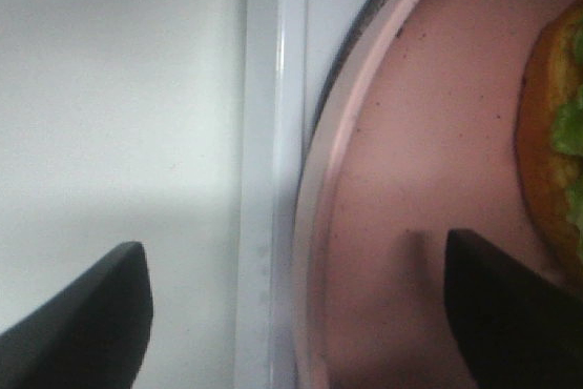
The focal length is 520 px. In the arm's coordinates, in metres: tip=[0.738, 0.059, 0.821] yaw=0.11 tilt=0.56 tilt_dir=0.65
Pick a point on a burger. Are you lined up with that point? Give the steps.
Burger: pixel (574, 143)
Spot straight below the gripper: (290, 272)
Gap right in the picture ≈ 0.063 m
Gap up in the picture ≈ 0.029 m
Picture right, in the arm's axes = (cos(yaw), sin(yaw)) = (cos(0.11), sin(0.11)) = (0.994, 0.110)
Picture up, in the arm's axes = (-sin(yaw), cos(yaw)) = (-0.110, 0.994)
Move = gap right × picture right + gap up × picture up = 0.063 × (0.994, 0.110) + 0.029 × (-0.110, 0.994) = (0.059, 0.036) m
Goal = tip + move = (0.738, 0.059) + (0.059, 0.036) = (0.797, 0.095) m
Distance to move = √(0.059² + 0.036²) = 0.069 m
Lined up (within 0.02 m)? 0.069 ≥ 0.02, so no
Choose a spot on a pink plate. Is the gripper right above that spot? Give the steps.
Pink plate: pixel (427, 165)
Spot straight below the gripper: (290, 272)
Gap right in the picture ≈ 0.047 m
Gap up in the picture ≈ 0.021 m
Picture right, in the arm's axes = (cos(yaw), sin(yaw)) = (cos(0.11), sin(0.11)) = (0.994, 0.110)
Picture up, in the arm's axes = (-sin(yaw), cos(yaw)) = (-0.110, 0.994)
Move = gap right × picture right + gap up × picture up = 0.047 × (0.994, 0.110) + 0.021 × (-0.110, 0.994) = (0.044, 0.026) m
Goal = tip + move = (0.738, 0.059) + (0.044, 0.026) = (0.782, 0.085) m
Distance to move = √(0.044² + 0.026²) = 0.051 m
Lined up (within 0.02 m)? 0.051 ≥ 0.02, so no
